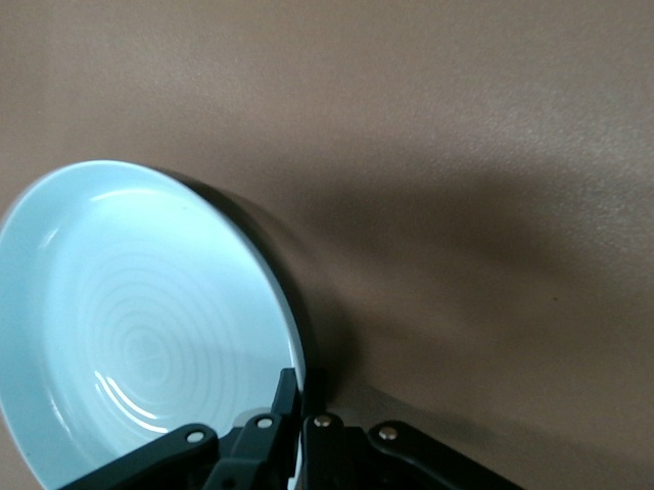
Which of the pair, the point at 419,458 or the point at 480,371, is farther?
the point at 480,371

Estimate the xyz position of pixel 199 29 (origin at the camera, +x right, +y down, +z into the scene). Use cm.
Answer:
(-5.4, -9.1, 16.3)

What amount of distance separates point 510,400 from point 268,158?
12.7 cm

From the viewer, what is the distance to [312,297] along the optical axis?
0.159 meters

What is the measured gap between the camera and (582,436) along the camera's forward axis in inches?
5.11

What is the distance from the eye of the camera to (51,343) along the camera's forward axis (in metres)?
0.211

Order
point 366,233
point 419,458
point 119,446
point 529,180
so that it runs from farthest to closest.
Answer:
point 119,446, point 366,233, point 529,180, point 419,458

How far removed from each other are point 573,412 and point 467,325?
4.3 centimetres

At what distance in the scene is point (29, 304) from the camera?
0.679ft

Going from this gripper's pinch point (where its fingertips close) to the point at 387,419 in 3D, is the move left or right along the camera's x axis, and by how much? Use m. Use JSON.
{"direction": "right", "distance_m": 0.034}

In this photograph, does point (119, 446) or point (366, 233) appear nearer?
point (366, 233)

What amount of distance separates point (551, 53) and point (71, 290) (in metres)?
0.231

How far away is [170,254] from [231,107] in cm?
6.8

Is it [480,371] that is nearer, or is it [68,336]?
[480,371]

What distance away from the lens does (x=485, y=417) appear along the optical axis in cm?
14.1

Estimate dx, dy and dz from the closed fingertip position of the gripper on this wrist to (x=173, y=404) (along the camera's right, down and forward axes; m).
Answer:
(-0.063, 0.015, 0.022)

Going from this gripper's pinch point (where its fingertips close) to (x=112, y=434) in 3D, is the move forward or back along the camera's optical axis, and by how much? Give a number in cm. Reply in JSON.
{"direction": "forward", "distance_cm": 4.1}

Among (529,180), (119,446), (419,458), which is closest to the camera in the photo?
(419,458)

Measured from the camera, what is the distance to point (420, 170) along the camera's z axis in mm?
138

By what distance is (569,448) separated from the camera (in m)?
0.132

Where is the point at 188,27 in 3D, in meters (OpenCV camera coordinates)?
(-0.059, -0.093, 0.165)

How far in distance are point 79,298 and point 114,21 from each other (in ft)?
0.440

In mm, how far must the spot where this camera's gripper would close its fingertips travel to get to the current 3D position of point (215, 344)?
43

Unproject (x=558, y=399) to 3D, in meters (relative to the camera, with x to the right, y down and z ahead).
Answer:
(0.077, 0.051, 0.131)

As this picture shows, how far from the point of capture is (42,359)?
213 millimetres

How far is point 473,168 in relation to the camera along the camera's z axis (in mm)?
132
